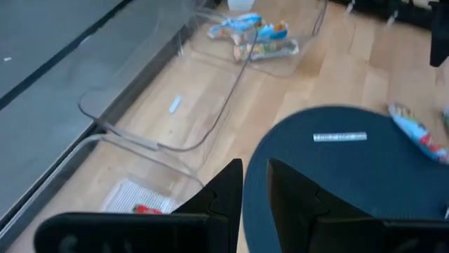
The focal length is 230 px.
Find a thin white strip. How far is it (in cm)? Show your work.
Position in the image: (359, 136)
Edge pixels: (313, 137), (366, 136)
Apparent span = √((366 − 313)² + (137 − 136)²) = 53 px
Real span ≈ 9.8 cm
Distance = focal length × real span ÷ apparent span = 230 × 9.8 ÷ 53 = 42.5 cm
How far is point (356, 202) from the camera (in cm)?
34.2
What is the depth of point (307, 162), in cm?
37.0
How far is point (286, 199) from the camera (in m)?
0.07
